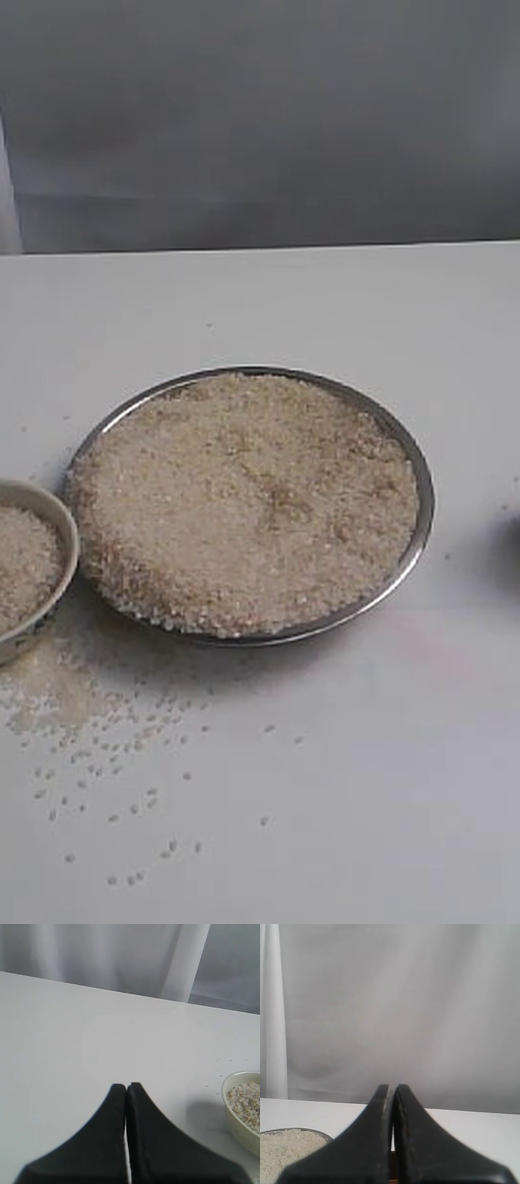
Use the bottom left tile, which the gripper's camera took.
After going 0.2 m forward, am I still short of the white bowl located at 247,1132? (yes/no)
No.

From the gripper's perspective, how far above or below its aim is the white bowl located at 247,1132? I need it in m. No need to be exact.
Down 0.12 m.

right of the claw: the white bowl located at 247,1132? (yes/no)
Yes.

